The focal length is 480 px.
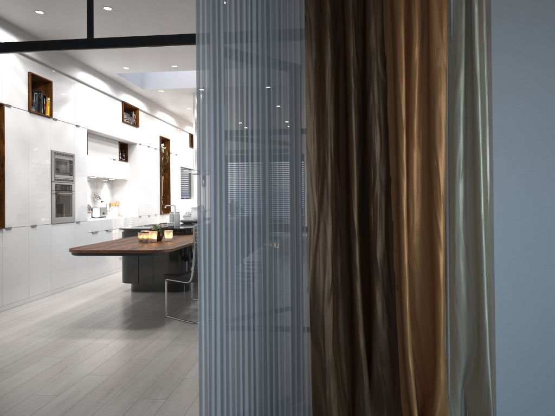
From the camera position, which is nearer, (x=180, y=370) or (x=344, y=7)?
(x=344, y=7)

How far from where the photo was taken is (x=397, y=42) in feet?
7.00

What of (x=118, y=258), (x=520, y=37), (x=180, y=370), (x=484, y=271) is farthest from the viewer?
(x=118, y=258)

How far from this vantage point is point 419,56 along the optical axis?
216cm

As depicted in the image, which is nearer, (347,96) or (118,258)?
(347,96)

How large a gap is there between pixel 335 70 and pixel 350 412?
152cm

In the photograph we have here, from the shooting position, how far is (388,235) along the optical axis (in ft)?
7.08

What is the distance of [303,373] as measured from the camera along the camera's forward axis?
223 cm

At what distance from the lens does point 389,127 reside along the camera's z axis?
2179 mm

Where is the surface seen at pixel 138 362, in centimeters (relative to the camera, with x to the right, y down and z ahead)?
(-108, 130, 374)

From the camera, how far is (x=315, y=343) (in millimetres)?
2049

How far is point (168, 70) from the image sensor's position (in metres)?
7.69

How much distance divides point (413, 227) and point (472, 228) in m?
0.26

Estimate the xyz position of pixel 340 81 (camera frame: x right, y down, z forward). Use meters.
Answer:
(0.29, -0.52, 2.17)

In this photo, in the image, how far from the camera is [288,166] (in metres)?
2.25

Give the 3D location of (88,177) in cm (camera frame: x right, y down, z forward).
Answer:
(-337, -31, 858)

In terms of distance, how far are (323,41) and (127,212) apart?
26.5ft

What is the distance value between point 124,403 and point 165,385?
1.11 feet

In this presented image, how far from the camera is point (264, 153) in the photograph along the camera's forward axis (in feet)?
7.51

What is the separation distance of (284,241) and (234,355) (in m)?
0.59

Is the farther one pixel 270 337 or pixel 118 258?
pixel 118 258

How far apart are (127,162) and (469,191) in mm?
8304

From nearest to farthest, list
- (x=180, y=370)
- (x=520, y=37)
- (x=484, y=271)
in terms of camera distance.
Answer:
(x=484, y=271), (x=520, y=37), (x=180, y=370)
